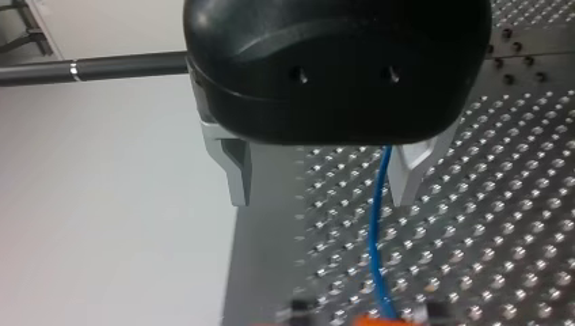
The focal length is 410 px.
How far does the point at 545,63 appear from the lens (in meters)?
0.42

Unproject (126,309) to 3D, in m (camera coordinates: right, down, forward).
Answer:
(-0.112, 0.090, 0.281)

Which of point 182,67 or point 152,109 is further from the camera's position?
point 182,67

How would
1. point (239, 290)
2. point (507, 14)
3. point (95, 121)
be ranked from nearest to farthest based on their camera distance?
point (239, 290) → point (95, 121) → point (507, 14)

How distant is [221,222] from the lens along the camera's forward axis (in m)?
0.33

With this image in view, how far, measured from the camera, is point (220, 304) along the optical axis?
27.2 cm

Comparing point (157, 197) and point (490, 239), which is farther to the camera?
point (157, 197)

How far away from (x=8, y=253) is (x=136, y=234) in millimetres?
103

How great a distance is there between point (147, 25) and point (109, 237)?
1.60m

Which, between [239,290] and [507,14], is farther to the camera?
[507,14]

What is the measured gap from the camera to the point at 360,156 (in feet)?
1.15

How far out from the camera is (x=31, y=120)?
0.48m

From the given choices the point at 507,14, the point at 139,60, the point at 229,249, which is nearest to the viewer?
the point at 229,249

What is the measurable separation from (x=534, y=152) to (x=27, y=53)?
2076mm

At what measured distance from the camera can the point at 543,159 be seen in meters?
0.33

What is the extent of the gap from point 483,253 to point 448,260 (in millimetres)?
24

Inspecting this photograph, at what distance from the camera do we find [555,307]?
0.24 m

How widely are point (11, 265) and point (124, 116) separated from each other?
7.86 inches

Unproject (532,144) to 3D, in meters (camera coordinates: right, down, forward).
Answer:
(0.198, -0.026, 0.342)

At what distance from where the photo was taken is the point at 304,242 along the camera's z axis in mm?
293

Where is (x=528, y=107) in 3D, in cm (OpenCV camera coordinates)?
(21.4, -6.1, 37.5)

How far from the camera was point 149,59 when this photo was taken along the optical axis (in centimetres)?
55.3

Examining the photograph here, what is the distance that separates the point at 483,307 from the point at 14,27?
210.0 cm
